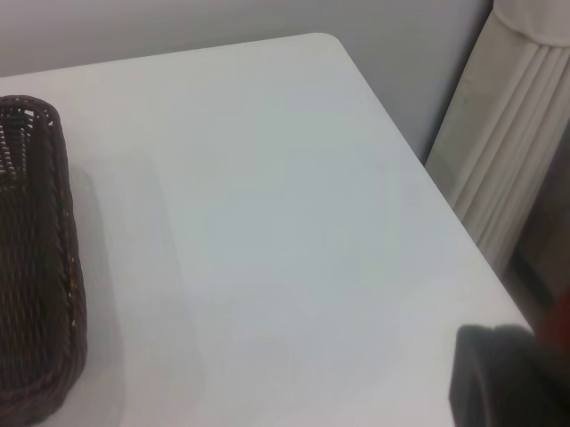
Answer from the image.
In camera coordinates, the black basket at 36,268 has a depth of 46.3 cm.
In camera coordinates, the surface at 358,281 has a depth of 46.1 cm.
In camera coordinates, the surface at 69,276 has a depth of 39.8 cm.
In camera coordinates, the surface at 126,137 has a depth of 56.2 cm.
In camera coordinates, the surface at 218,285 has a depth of 45.7 cm.
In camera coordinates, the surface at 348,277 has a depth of 46.3 cm.
